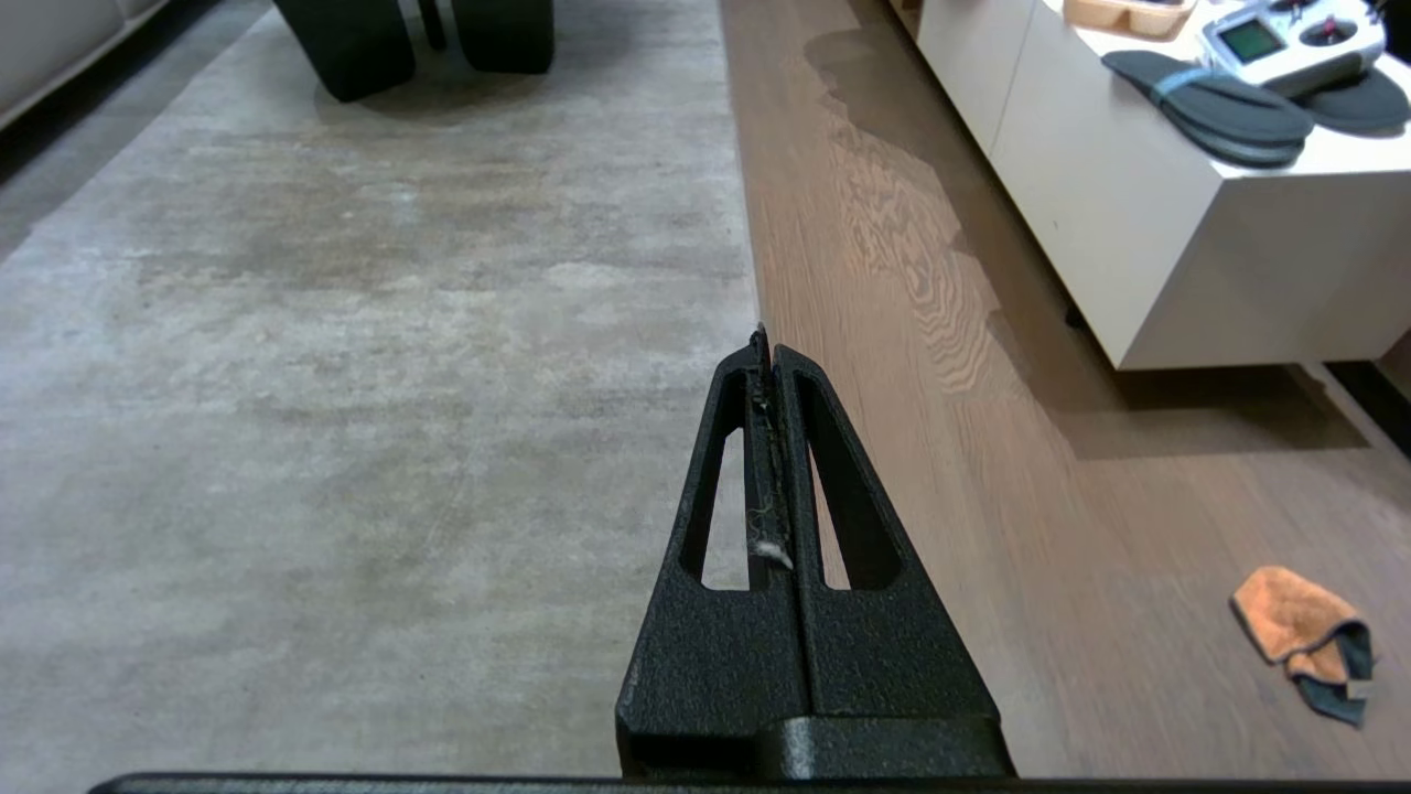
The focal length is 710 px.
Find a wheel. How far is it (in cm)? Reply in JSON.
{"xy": [507, 53], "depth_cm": 185.8}
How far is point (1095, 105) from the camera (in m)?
0.993
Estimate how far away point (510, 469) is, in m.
1.008
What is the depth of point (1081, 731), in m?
0.762
